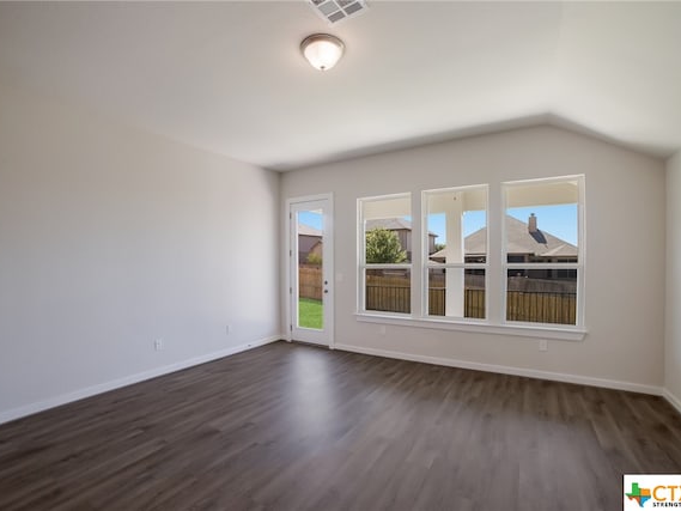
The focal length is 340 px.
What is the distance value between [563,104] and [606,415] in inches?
113

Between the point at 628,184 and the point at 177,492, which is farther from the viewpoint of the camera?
the point at 628,184

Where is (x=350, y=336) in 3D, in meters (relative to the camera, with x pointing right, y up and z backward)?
(0.15, -1.26, -5.19)

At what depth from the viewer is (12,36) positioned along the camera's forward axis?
7.71 ft

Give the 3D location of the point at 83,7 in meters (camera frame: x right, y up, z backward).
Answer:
(-1.56, 1.50, -2.07)

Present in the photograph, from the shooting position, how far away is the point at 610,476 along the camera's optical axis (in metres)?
2.10

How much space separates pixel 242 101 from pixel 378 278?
302 cm

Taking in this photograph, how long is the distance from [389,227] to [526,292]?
6.62ft

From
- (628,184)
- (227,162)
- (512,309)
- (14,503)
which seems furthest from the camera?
(227,162)

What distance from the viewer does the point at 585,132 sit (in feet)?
11.6

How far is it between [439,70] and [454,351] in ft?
10.7

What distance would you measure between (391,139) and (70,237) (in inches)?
146

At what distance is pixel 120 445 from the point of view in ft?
8.45

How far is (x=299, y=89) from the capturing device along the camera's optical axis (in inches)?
119

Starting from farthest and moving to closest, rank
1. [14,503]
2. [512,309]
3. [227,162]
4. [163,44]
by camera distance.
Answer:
[227,162] > [512,309] > [163,44] > [14,503]

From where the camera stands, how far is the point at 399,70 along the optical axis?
2704 millimetres

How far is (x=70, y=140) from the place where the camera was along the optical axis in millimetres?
3391

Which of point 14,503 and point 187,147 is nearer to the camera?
point 14,503

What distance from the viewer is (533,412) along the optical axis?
301 centimetres

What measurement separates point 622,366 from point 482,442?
2113 mm

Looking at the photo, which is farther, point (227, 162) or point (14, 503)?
point (227, 162)

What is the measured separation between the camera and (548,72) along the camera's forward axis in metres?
2.70

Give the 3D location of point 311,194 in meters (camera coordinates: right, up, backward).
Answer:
(-0.47, 1.01, -5.56)
